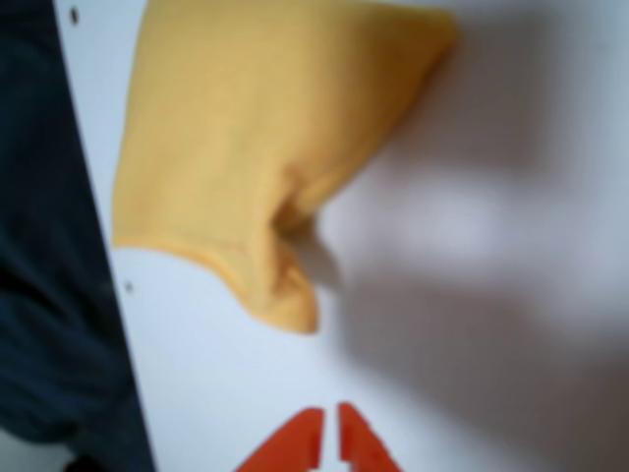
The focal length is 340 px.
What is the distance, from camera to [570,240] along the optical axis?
0.271 feet

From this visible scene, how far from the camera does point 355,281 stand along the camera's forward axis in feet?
0.39

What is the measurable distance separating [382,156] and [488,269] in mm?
43

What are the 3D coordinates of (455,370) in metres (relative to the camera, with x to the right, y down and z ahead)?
(0.046, 0.042, 0.110)

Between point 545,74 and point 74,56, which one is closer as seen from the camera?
point 545,74

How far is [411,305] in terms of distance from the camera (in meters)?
0.11

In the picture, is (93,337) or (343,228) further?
(93,337)

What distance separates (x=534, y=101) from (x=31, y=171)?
1.226 ft

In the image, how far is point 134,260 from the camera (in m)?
0.21

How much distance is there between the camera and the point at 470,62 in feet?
0.27

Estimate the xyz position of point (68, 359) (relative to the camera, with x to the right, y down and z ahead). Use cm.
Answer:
(-29.7, 14.4, 41.4)

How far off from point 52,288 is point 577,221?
1.453 ft

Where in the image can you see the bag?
(246, 147)

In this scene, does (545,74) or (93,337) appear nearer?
(545,74)

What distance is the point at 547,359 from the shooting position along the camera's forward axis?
0.09 metres

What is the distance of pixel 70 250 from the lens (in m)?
0.34

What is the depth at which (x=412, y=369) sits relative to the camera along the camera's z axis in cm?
11.9

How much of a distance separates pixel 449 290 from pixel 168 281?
157 mm
